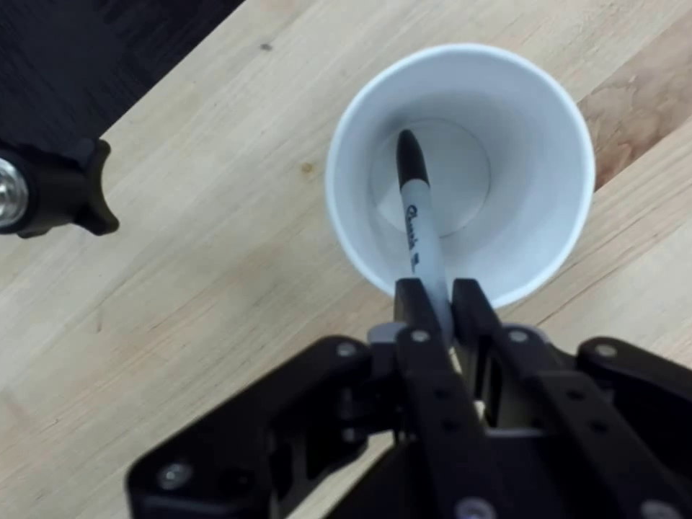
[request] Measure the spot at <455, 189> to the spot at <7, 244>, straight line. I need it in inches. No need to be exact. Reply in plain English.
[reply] Looks like 10 inches.
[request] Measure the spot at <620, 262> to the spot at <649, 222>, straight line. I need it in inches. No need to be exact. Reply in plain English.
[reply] Looks like 1 inch.
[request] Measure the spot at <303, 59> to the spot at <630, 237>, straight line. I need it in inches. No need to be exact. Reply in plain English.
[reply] Looks like 8 inches.
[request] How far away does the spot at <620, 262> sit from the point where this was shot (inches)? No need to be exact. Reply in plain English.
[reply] It's 11 inches away.
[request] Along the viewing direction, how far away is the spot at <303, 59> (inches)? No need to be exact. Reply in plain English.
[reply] The camera is 11 inches from the spot at <303, 59>.
